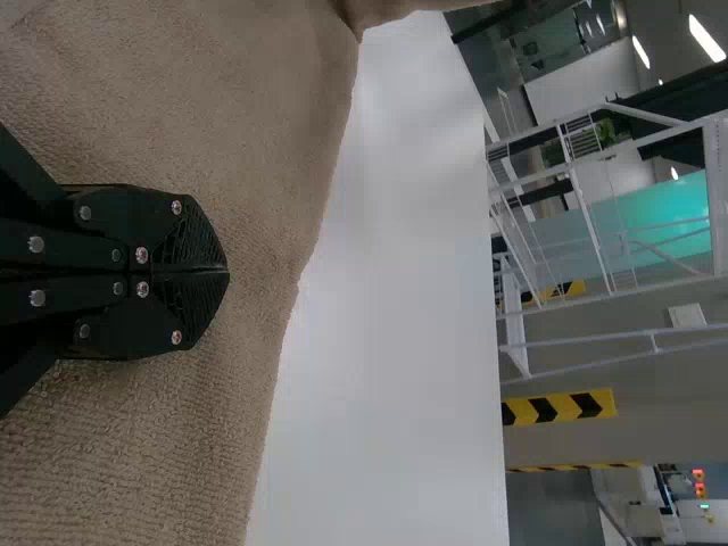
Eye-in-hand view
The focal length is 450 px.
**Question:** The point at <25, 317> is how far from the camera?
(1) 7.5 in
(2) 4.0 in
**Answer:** 2

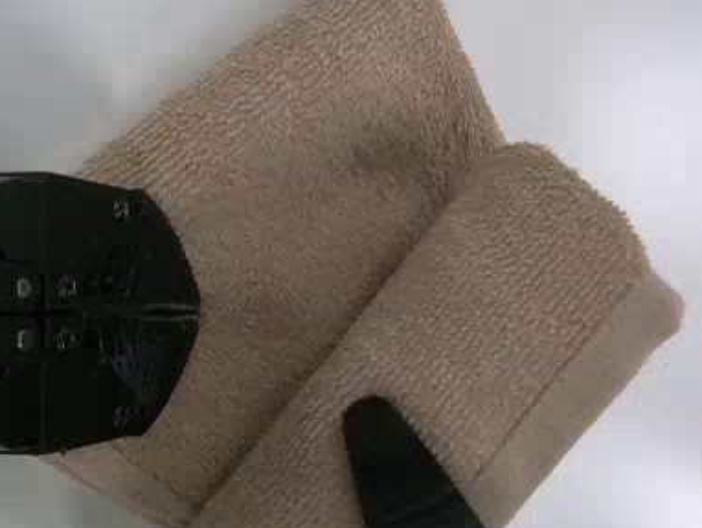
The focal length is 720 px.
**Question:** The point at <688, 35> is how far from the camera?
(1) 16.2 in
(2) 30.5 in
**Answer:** 1

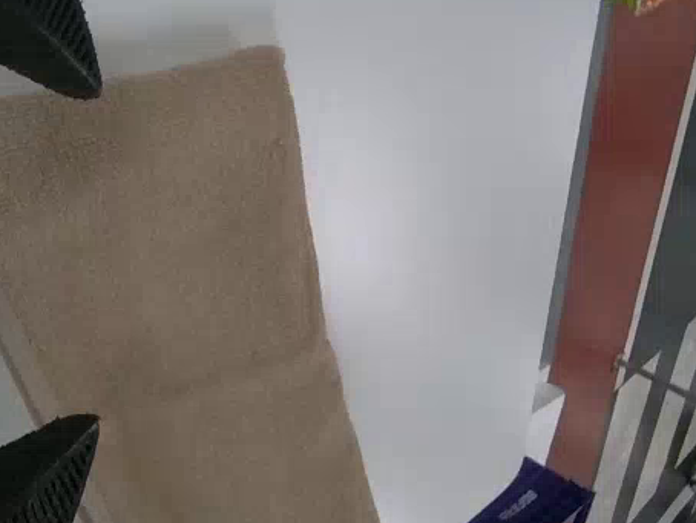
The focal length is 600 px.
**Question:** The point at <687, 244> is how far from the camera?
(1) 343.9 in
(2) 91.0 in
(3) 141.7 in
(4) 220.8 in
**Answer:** 3

